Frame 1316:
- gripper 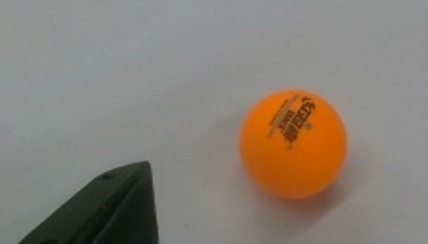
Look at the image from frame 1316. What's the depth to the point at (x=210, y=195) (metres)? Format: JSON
{"value_m": 0.163}

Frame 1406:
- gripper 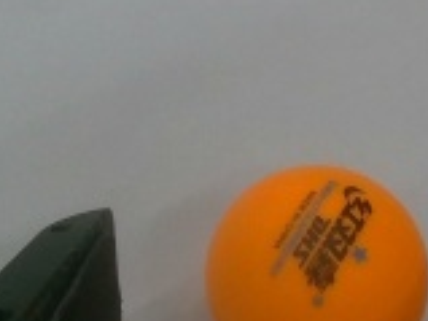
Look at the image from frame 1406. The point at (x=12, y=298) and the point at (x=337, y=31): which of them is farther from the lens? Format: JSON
{"value": "point at (x=337, y=31)"}

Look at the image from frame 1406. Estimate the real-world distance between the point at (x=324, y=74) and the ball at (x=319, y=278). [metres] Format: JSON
{"value_m": 0.092}

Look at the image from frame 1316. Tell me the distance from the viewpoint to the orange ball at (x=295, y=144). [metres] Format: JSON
{"value_m": 0.132}

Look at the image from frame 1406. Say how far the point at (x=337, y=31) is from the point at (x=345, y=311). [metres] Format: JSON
{"value_m": 0.112}

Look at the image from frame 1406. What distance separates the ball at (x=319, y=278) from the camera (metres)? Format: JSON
{"value_m": 0.086}

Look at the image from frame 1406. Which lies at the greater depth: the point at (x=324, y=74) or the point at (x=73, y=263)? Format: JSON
{"value": "point at (x=324, y=74)"}

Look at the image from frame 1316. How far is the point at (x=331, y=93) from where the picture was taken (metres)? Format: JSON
{"value_m": 0.192}

